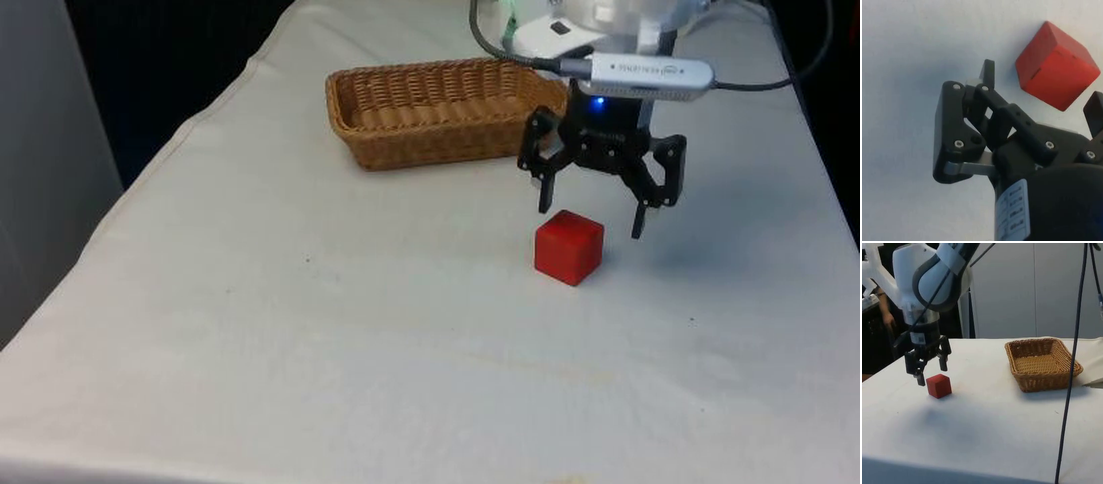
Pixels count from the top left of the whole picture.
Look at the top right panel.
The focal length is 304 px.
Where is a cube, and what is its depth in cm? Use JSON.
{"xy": [1057, 66], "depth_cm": 24.5}
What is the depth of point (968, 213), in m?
0.451
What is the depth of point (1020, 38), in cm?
28.2
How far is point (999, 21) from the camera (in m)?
0.271
